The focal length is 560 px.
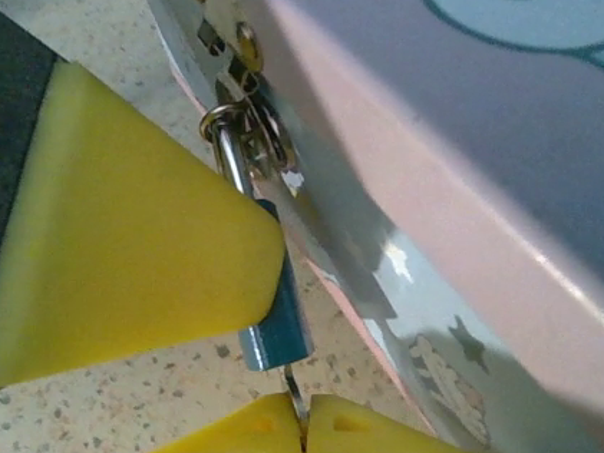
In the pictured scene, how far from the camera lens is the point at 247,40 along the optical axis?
73mm

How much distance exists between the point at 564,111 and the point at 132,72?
0.660ft

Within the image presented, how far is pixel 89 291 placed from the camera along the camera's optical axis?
0.06m

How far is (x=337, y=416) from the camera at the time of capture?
8.3 cm

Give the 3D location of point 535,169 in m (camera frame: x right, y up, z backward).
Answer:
(0.016, 0.004, -0.039)

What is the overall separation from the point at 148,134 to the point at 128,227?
0.01 meters

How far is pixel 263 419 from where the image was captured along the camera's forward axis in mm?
82

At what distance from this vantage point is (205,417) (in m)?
0.14

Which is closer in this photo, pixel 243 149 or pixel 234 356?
pixel 243 149

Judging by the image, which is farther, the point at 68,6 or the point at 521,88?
the point at 68,6

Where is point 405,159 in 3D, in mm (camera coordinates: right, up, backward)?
(9, 6, -48)

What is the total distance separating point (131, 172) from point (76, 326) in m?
0.02

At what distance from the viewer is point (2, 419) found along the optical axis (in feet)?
0.54

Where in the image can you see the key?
(294,386)

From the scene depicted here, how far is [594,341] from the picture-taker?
0.119 feet

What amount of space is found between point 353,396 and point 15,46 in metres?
0.11

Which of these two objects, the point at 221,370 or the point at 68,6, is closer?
the point at 221,370

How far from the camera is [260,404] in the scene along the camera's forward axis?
0.09 meters

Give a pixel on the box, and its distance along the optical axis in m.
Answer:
(524, 154), 0.040 m
